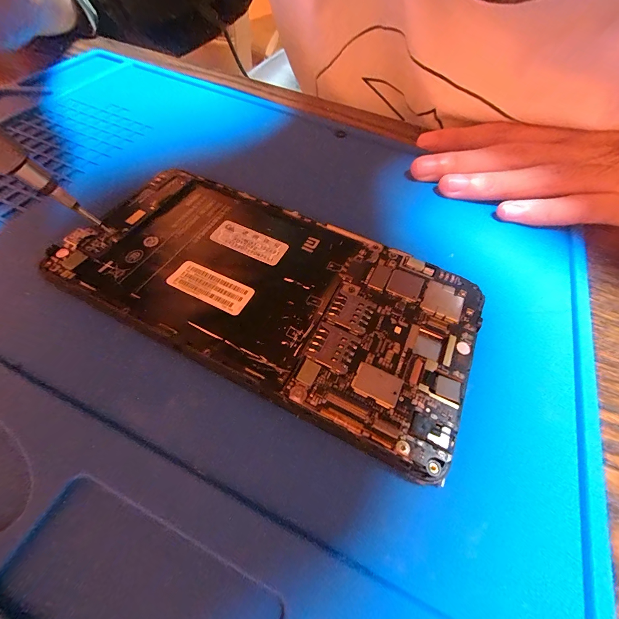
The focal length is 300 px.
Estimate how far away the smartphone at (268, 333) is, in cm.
10.7
